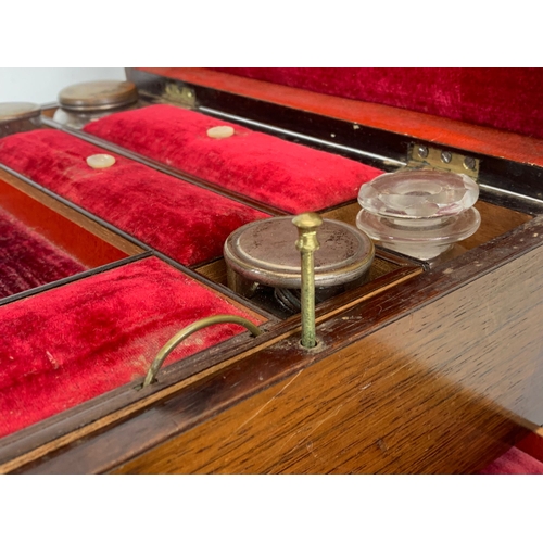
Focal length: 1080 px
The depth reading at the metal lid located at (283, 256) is 36 cm.
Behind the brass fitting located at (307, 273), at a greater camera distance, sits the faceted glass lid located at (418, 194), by 10 cm.
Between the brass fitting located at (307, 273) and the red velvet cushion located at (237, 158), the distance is 17 cm.
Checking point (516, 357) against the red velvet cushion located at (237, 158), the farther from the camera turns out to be the red velvet cushion located at (237, 158).
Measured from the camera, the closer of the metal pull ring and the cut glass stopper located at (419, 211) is the metal pull ring.
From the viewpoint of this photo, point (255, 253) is 36 cm away.
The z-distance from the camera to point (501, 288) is 38 cm.
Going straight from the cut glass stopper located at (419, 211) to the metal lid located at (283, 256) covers 6 cm.
